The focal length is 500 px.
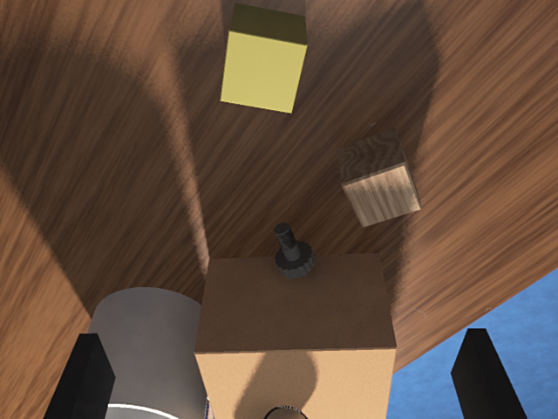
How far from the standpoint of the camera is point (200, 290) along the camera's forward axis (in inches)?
13.60

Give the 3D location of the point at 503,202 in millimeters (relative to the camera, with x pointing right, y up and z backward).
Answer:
(130, 4, -290)

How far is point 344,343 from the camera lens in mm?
270

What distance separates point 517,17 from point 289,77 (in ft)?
0.346

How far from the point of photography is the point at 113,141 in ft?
0.873

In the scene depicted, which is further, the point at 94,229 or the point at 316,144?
the point at 94,229

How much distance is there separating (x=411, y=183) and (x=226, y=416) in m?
0.189

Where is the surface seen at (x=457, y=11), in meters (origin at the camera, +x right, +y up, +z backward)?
(0.078, 0.086, -0.219)

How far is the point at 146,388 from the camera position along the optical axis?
291 millimetres

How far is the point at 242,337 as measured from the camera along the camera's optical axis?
0.277 metres

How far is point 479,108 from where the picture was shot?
25.0 centimetres

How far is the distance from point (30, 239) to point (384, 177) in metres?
0.222

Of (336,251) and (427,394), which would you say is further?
(427,394)

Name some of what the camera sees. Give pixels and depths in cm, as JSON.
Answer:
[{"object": "box", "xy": [296, 338], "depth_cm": 27.4}, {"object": "mug", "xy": [152, 353], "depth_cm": 30.8}, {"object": "block", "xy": [263, 58], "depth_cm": 20.2}, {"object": "bolt", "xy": [292, 253], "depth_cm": 29.7}]

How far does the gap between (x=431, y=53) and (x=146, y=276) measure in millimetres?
224

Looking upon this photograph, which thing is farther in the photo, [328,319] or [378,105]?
[328,319]

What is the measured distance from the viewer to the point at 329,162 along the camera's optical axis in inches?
10.76

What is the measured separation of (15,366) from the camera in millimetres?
412
